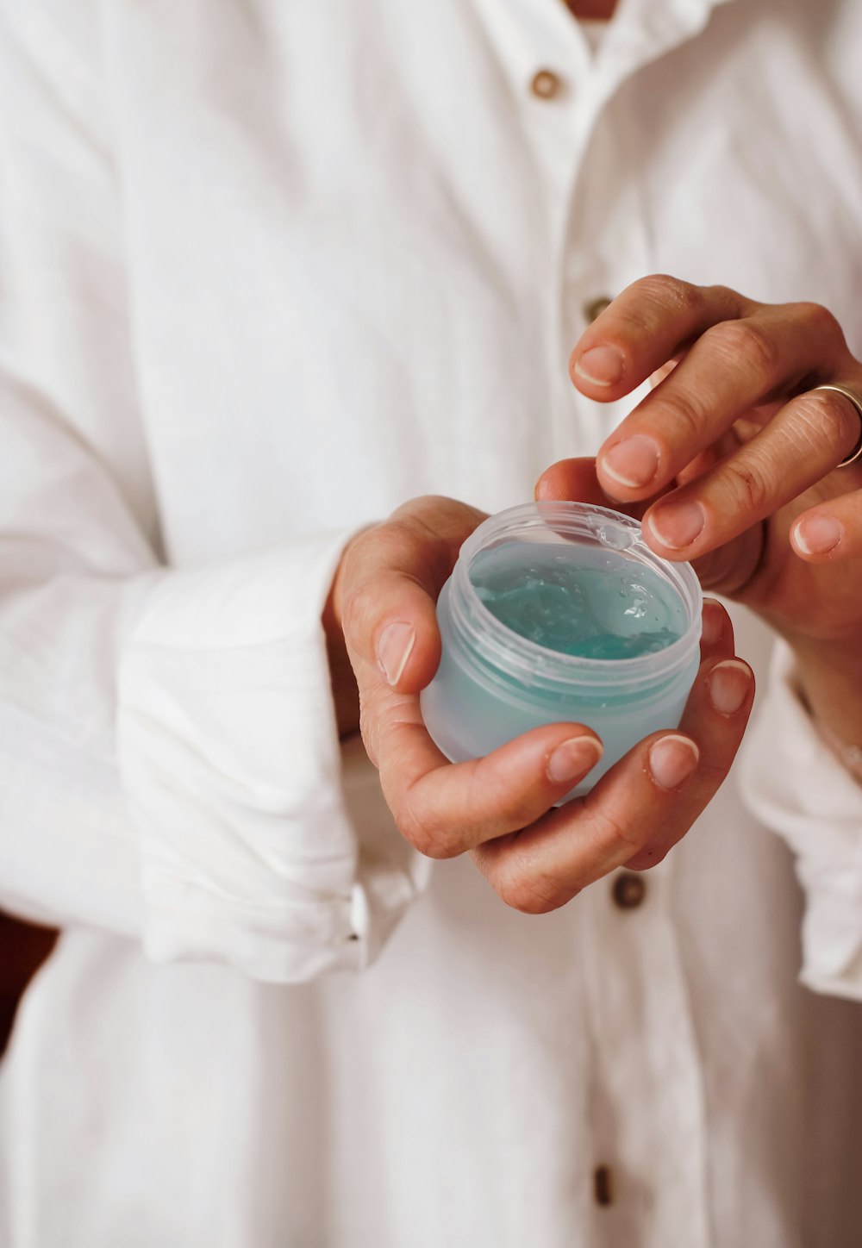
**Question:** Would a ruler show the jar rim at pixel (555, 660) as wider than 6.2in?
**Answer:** no

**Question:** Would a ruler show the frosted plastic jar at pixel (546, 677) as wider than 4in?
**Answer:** no

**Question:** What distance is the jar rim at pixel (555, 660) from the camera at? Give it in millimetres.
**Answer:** 364

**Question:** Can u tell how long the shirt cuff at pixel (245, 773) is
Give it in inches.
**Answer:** 5.1

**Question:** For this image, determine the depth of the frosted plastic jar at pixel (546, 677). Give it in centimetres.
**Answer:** 36.6

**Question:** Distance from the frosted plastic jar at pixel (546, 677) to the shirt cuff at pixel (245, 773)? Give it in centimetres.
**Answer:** 13.1

